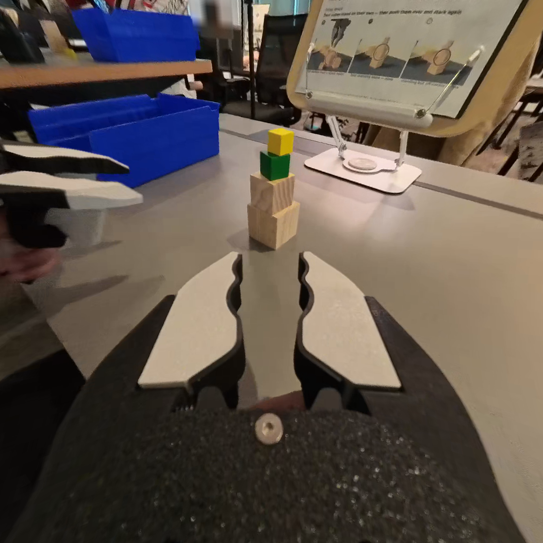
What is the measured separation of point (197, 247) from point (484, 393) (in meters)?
0.33

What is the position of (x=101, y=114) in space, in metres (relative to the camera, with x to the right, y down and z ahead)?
(-0.371, -0.341, 0.496)

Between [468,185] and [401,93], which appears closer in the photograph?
[401,93]

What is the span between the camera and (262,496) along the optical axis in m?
0.04

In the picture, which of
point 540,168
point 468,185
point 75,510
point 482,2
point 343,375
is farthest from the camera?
point 540,168

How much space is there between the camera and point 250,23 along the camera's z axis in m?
1.05

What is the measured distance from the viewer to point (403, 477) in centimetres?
4.3

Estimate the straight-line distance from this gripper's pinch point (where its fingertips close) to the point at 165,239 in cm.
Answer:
23.5

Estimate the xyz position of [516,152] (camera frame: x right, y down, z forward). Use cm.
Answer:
(192.4, -93.0, 178.6)

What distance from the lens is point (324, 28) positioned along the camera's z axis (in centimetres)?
39.7

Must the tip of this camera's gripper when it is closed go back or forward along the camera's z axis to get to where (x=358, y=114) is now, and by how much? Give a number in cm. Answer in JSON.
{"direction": "forward", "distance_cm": 23.5}

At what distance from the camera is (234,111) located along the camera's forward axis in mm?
1751

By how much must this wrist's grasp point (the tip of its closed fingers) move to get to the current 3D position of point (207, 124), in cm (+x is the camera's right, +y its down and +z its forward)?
(-13.8, -30.8, 34.8)

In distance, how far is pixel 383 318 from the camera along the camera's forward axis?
83 mm

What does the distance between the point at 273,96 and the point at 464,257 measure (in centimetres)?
217.3

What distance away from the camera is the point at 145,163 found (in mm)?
422

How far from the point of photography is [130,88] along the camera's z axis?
68.5 centimetres

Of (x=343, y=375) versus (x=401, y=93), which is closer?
(x=343, y=375)

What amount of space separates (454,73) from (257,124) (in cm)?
59.0

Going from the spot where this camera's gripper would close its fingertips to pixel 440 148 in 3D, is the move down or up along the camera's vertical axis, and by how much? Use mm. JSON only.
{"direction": "up", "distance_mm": 687}

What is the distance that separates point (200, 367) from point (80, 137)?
641 millimetres

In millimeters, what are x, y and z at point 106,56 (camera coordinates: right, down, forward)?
(-484, -628, 667)

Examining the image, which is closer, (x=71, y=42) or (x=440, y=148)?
(x=71, y=42)

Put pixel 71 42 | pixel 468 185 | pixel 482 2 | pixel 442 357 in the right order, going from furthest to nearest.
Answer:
pixel 71 42, pixel 468 185, pixel 482 2, pixel 442 357

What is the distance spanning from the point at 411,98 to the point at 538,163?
2.13 m

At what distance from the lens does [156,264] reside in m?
0.29

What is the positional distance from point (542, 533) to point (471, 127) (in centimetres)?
41.1
